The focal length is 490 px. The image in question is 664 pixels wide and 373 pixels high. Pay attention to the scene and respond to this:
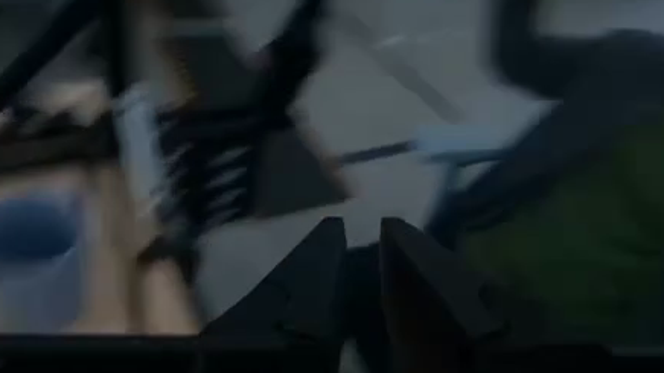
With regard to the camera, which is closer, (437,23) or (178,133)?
(178,133)

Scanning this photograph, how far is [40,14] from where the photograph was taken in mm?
2328

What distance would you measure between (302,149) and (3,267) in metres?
1.62

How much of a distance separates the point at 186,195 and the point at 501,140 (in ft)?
1.93

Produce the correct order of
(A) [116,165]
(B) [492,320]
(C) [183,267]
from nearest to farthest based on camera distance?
(B) [492,320] → (C) [183,267] → (A) [116,165]

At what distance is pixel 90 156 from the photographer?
0.63 m

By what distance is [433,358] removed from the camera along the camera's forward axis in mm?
76

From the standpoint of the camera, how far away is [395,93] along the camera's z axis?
2485 mm

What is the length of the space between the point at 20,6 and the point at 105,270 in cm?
245.5

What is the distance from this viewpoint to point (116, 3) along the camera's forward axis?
0.52 metres

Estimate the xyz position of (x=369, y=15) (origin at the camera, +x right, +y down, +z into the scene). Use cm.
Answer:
(23.9, -110.2, 313.2)

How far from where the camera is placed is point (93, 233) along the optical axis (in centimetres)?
50.4

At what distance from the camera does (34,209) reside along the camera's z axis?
401 mm

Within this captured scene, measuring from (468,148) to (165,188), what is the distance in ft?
1.79

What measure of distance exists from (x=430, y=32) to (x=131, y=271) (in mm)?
2985

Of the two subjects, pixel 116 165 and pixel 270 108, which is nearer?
pixel 116 165

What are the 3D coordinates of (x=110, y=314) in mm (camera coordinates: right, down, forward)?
(-200, 115, 445)

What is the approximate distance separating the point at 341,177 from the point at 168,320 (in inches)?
58.02

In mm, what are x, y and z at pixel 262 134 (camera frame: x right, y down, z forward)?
(-108, -81, 761)

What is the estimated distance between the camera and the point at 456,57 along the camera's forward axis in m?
2.95

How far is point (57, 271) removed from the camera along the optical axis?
14.78 inches

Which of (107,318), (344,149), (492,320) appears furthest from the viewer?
(344,149)

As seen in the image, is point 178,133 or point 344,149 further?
point 344,149
